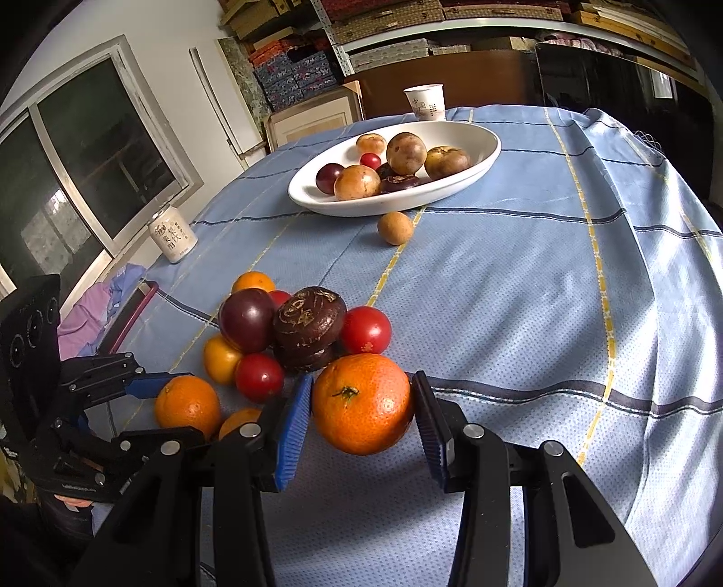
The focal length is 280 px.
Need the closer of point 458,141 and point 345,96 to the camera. Point 458,141
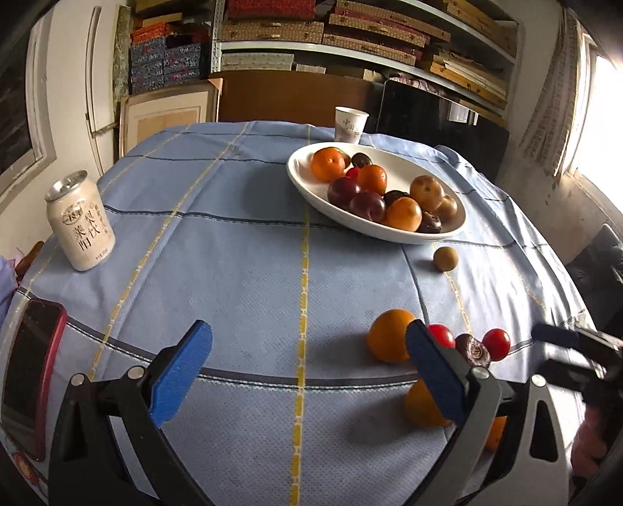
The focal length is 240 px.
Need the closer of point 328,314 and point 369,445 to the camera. Point 369,445
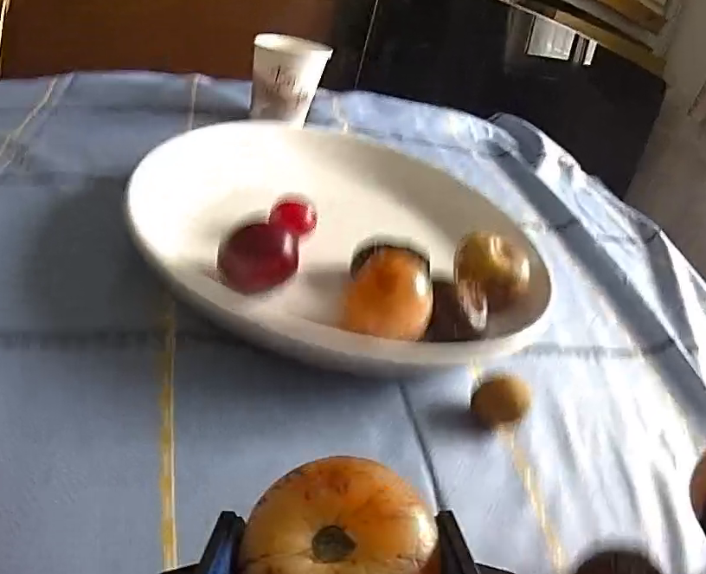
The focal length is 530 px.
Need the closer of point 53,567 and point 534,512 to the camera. Point 53,567
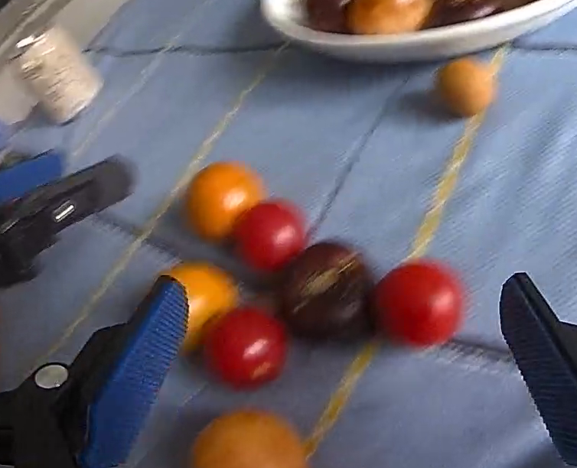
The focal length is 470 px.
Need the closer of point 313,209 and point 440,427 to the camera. Point 440,427
